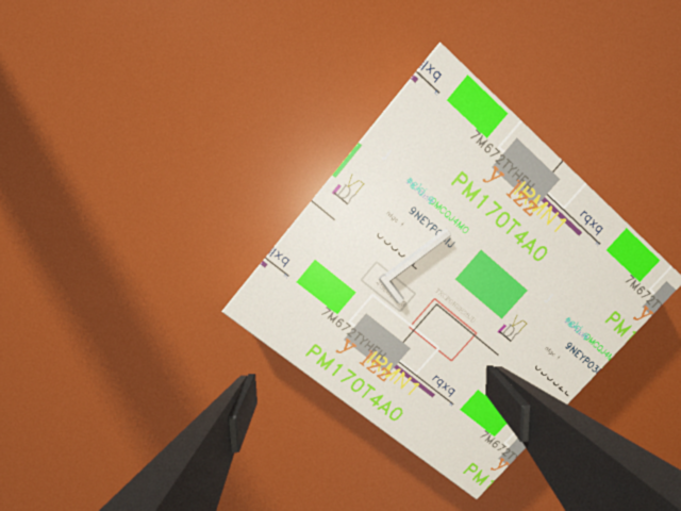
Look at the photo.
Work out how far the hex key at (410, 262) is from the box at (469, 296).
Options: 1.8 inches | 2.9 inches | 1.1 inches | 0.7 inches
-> 1.8 inches
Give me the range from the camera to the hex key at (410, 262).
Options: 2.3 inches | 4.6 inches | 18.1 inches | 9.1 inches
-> 9.1 inches
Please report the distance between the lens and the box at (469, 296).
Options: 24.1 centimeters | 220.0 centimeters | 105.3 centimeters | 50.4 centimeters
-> 24.1 centimeters
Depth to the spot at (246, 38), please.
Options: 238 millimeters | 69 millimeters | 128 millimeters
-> 238 millimeters
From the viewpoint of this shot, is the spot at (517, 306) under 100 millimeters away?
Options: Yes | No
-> No
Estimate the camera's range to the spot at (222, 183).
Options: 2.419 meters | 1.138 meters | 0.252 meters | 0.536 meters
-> 0.252 meters
